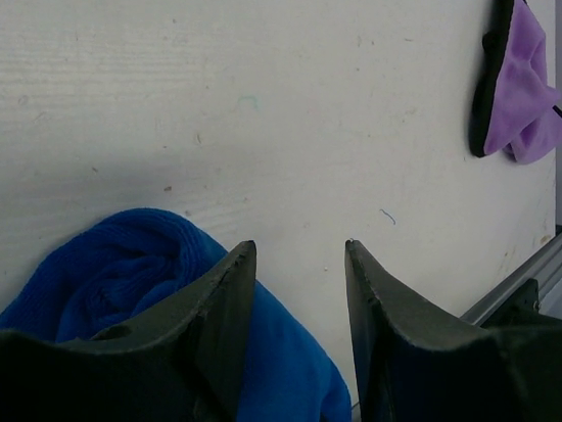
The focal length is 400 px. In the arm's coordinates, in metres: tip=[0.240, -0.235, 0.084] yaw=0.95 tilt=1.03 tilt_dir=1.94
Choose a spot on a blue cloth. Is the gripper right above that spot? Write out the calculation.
Blue cloth: pixel (123, 266)
Going straight down, the gripper lands at: (202, 222)
Error right in the image: about -0.044 m
Error up in the image: about -0.012 m
Image right, in the arm's axes = (cos(yaw), sin(yaw)) = (cos(0.95), sin(0.95)) = (0.582, 0.813)
Image up, in the arm's axes = (-sin(yaw), cos(yaw)) = (-0.813, 0.582)
Move = error right * image right + error up * image up = -0.044 * (0.582, 0.813) + (-0.012) * (-0.813, 0.582) = (-0.016, -0.043) m
Target = tip + move = (0.240, -0.235) + (-0.016, -0.043) = (0.224, -0.278) m
Length of the move = sqrt((-0.016)^2 + (-0.043)^2) = 0.046 m
Lined up (within 0.02 m)? 0.046 >= 0.02, so no
